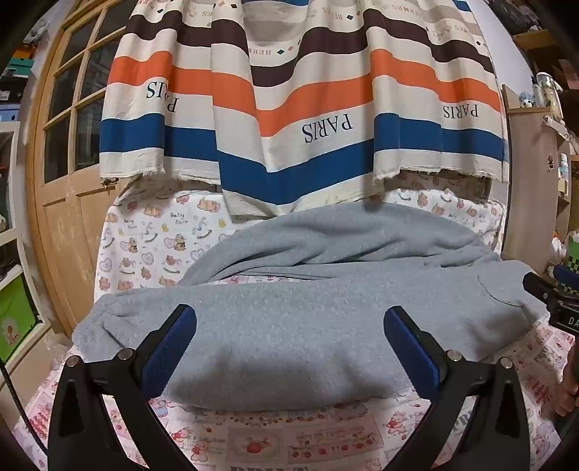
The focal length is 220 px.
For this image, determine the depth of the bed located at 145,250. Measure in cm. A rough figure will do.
41

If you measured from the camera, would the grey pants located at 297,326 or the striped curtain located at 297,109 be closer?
grey pants

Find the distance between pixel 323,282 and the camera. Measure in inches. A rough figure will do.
12

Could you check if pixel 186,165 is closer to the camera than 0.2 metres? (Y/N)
N.

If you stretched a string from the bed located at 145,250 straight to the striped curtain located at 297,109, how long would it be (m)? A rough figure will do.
0.42

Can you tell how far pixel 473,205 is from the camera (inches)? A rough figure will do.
17

